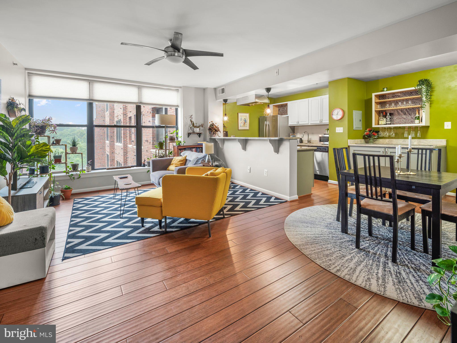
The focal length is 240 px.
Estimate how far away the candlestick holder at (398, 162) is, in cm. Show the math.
Edge pixels: (400, 153), (400, 174)
Actual size ≈ 24.0 cm
Apparent size = 174 − 153 = 21 px
Distance from the camera = focal length × actual size ÷ apparent size = 240 × 24.0 ÷ 21 = 274.3 cm
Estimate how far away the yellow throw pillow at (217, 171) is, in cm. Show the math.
Edge pixels: (207, 175), (225, 169)
Actual size ≈ 23.6 cm
Apparent size = √((225 − 207)² + (175 − 169)²) = 19 px
Distance from the camera = focal length × actual size ÷ apparent size = 240 × 23.6 ÷ 19 = 298.1 cm
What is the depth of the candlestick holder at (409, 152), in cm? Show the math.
Edge pixels: (411, 147), (410, 174)
Actual size ≈ 30.3 cm
Apparent size = √((411 − 410)² + (174 − 147)²) = 27 px
Distance from the camera = focal length × actual size ÷ apparent size = 240 × 30.3 ÷ 27 = 269.3 cm
